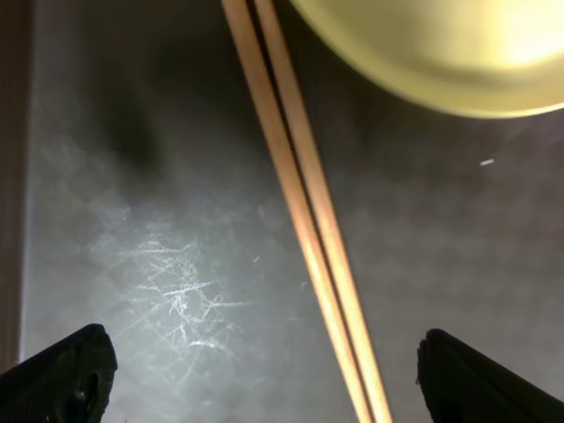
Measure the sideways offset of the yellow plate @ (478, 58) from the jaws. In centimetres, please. 8.0 cm to the right
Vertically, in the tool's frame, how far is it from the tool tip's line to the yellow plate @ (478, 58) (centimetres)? 6.2 cm up
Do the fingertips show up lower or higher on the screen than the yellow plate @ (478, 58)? Lower
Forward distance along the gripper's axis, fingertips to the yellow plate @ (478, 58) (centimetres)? About 8.2 cm
